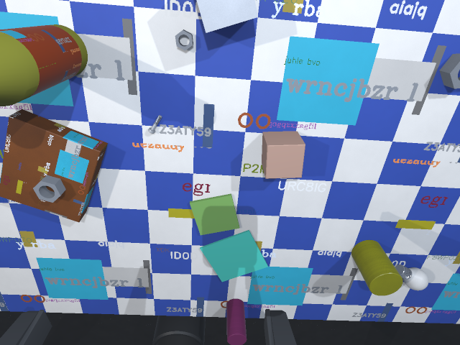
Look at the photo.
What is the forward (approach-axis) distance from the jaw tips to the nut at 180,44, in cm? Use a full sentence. The forward distance from the fingertips along the approach axis to the nut at 180,44 is 24.8 cm.
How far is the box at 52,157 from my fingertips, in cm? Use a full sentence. The distance from the fingertips to the box at 52,157 is 28.6 cm.
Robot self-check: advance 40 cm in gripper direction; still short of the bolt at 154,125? no
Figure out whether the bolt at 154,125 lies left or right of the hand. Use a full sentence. To reach the bolt at 154,125, the hand has to go left.
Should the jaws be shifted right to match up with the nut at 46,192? no
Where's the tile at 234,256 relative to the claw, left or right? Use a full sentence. Compared with the jaws, the tile at 234,256 is off to the right.
